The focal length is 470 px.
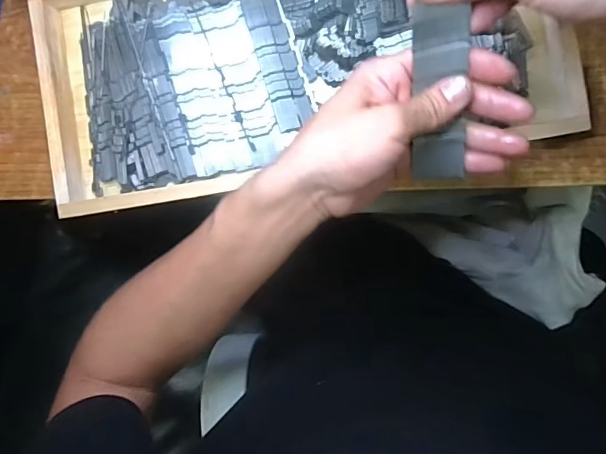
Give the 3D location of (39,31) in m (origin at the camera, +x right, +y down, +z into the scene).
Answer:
(-0.223, -0.167, 0.383)

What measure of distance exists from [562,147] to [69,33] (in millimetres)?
437

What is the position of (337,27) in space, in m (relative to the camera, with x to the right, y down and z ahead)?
(0.029, -0.169, 0.375)

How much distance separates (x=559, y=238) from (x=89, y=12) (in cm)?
53.3

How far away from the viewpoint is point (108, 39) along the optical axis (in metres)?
0.394

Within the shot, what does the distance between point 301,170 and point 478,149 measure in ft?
0.390

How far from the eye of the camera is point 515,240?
20.93 inches

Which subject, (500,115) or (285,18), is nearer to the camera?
(500,115)

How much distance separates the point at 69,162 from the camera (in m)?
0.399

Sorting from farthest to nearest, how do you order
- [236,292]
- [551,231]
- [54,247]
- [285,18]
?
[54,247], [551,231], [285,18], [236,292]

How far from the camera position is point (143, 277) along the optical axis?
1.117 ft

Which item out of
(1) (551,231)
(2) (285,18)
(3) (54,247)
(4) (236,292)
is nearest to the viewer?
(4) (236,292)

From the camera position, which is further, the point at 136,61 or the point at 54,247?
the point at 54,247

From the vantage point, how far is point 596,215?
1.116 m

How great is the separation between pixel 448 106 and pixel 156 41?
25.4 cm

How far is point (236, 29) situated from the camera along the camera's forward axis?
14.88 inches

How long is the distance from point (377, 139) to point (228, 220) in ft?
0.364

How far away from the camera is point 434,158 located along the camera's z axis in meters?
0.310

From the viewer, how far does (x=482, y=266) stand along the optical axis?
20.70 inches

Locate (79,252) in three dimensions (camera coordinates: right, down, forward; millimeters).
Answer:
(-407, 42, 860)

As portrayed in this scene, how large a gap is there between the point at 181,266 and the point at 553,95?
1.008ft

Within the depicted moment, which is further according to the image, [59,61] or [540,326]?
[540,326]

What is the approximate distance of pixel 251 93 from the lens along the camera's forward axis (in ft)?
1.257
